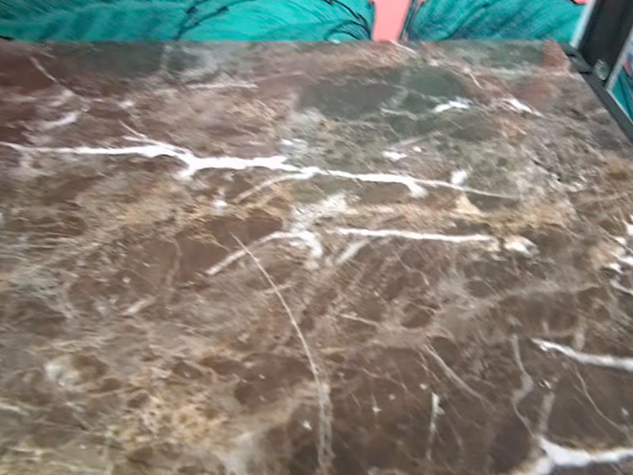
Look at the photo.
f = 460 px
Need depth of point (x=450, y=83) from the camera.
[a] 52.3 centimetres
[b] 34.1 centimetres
b
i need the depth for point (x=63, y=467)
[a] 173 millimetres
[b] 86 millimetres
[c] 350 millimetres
a
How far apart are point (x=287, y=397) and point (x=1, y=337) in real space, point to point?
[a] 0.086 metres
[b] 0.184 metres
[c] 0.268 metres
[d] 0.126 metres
d
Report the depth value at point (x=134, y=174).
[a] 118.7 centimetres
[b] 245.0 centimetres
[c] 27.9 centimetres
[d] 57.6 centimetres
c
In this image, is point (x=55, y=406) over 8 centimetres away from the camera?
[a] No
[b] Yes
b
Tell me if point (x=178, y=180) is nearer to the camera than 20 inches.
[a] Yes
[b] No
a
